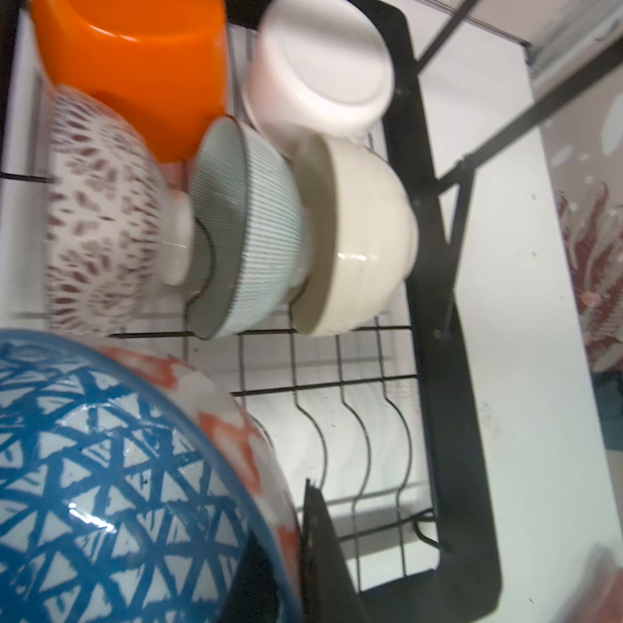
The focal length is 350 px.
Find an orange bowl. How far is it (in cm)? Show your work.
Location: (130, 70)
Opposite edges: (51, 82), (227, 82)
Apparent size = 227 − 51 = 176 px
Actual size ≈ 9.4 cm
Distance from the camera = focal length × actual size / apparent size = 350 × 9.4 / 176 = 18.7 cm
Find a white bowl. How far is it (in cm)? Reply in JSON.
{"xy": [323, 65], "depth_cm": 23.4}
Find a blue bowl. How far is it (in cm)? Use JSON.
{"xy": [54, 484], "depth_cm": 11.9}
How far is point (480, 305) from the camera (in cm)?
34.3
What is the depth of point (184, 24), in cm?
17.7
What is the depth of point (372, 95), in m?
0.244
